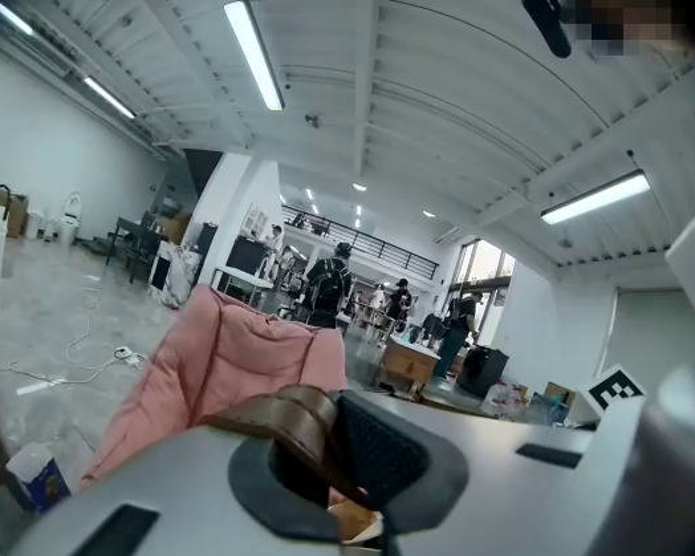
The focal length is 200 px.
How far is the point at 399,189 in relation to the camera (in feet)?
8.850

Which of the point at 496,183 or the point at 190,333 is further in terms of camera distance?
the point at 496,183

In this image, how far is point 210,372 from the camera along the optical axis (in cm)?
53.7

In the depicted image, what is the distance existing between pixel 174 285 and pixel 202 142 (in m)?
2.610

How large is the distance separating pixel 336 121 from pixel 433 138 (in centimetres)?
109.5

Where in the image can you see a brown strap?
[293, 416]

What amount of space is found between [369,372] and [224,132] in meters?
4.402

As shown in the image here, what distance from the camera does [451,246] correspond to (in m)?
4.963

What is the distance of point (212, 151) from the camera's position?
3116 mm

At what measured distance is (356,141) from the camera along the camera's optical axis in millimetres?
2082

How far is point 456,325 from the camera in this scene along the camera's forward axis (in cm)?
327.2

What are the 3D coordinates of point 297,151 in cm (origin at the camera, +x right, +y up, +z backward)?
(-71.9, 190.7, -272.5)

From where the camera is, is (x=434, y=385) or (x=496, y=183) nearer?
(x=496, y=183)

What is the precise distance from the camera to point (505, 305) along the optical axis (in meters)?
3.721

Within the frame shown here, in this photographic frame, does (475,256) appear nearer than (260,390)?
No

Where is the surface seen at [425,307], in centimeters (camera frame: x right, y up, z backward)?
(216.5, -79.1, -537.6)

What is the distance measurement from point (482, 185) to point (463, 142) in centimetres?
65.9

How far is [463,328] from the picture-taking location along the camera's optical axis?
3.233 m
